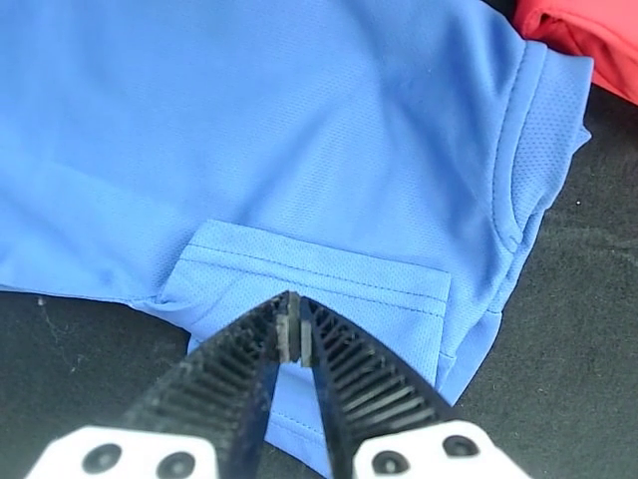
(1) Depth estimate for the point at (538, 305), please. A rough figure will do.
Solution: 20 cm
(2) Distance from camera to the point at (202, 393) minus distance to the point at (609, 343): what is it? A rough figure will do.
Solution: -12 cm
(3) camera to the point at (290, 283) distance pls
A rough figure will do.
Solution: 19 cm
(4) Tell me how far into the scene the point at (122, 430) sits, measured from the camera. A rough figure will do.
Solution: 8 cm
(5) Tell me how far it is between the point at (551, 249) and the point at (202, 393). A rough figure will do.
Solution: 17 cm
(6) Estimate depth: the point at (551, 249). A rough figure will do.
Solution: 20 cm
